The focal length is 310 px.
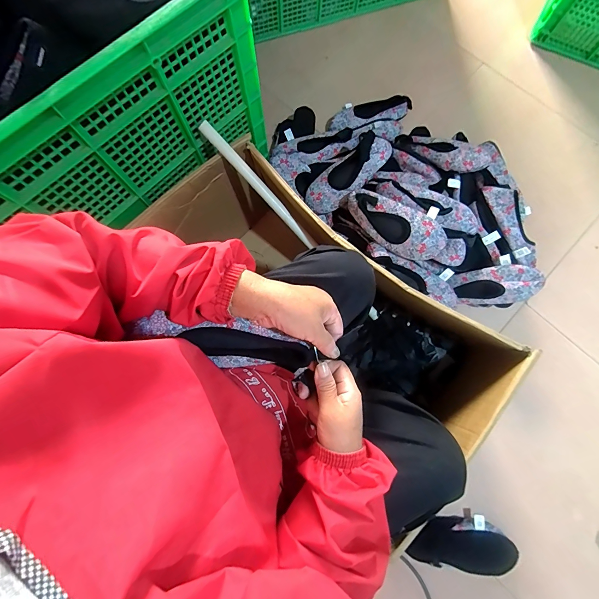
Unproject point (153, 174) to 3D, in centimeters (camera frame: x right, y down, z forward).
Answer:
(-30.0, -25.8, 63.1)

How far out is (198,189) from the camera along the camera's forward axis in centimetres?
68.2

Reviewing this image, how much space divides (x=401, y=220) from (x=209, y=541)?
69.3 centimetres

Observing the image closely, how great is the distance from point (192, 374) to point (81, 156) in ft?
1.416

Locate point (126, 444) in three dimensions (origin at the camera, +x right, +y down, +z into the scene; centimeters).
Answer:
(-12.7, 10.6, 22.6)

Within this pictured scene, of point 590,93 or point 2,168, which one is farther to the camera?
point 590,93

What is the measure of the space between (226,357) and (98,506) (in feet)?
0.702

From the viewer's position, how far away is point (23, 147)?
0.431m

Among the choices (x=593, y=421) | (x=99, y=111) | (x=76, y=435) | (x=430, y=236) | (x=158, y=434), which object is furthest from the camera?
(x=593, y=421)

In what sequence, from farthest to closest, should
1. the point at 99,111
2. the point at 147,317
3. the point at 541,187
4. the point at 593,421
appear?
the point at 541,187, the point at 593,421, the point at 99,111, the point at 147,317

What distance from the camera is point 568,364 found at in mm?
824

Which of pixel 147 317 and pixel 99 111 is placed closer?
pixel 147 317

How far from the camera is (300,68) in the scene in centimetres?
99.9

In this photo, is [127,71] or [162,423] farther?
[127,71]

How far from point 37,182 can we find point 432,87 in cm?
111.3

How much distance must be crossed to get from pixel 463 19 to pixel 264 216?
993 mm

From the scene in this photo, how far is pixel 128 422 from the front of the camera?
23.4cm

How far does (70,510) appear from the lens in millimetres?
181

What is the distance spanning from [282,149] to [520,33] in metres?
0.995

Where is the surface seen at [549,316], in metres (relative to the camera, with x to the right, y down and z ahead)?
(0.708, 0.049, 0.870)

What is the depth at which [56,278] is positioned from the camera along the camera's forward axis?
271 mm

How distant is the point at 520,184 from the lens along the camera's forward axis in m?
1.011

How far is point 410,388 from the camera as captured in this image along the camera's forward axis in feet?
2.445
